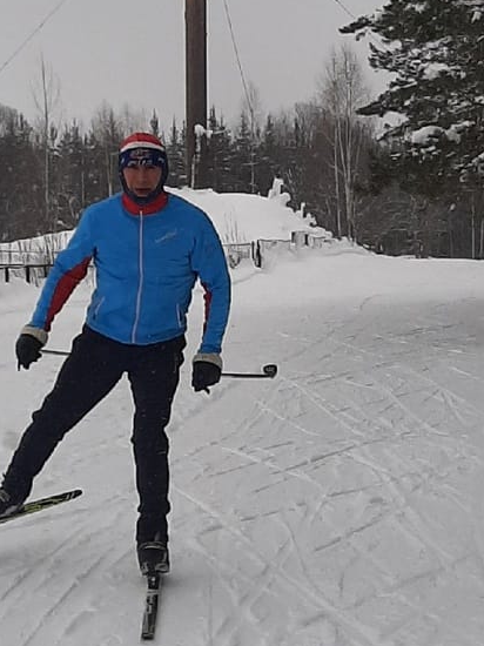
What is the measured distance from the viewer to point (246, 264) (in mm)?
36258

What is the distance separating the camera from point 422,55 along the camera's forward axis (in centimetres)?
1673

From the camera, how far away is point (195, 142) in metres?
46.5

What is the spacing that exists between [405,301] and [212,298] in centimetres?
1817

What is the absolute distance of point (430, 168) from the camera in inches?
578

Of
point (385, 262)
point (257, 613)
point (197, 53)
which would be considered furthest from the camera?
point (197, 53)

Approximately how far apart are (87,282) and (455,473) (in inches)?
820

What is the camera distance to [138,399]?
484 cm

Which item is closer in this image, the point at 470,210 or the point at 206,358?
the point at 206,358

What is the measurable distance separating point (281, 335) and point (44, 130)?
44.7 m

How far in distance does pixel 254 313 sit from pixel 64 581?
15996mm

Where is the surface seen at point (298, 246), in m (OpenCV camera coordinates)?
(2.02, -2.75, 38.93)

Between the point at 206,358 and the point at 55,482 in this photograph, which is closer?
the point at 206,358

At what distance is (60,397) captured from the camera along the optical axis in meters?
4.88

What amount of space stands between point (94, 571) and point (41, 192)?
238 feet

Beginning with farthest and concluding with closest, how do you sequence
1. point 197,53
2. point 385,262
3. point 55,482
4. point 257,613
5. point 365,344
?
1. point 197,53
2. point 385,262
3. point 365,344
4. point 55,482
5. point 257,613

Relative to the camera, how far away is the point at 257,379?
38.1ft

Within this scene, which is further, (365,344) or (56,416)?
(365,344)

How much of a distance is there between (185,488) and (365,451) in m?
1.70

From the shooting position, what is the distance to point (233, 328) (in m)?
17.2

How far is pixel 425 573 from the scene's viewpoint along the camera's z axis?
4988mm

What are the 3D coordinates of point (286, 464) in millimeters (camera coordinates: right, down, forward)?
(289, 939, 7387)

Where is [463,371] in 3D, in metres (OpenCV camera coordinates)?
(2.39, 0.52, 12.04)
